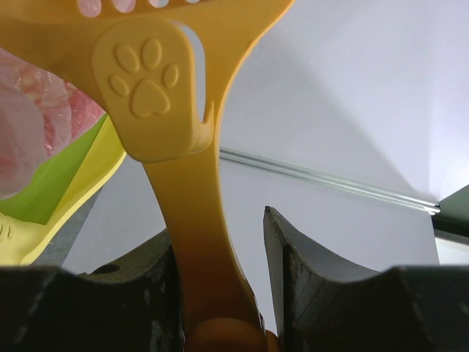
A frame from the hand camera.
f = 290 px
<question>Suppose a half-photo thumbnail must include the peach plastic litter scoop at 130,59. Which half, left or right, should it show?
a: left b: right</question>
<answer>a</answer>
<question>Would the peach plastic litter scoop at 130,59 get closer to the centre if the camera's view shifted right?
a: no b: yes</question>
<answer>a</answer>
